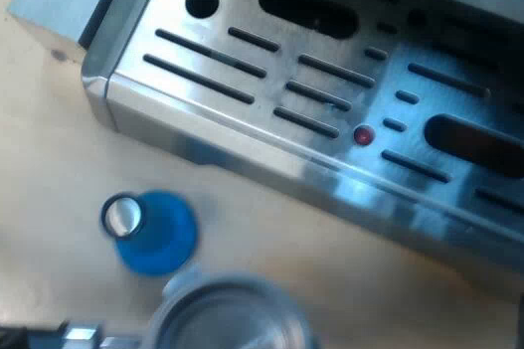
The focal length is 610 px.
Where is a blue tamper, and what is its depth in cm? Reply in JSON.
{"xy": [151, 226], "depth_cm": 31.6}
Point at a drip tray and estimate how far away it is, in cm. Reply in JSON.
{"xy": [392, 104], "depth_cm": 31.0}
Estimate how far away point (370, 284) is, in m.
0.350
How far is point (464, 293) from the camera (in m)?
0.344
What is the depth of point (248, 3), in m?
0.327
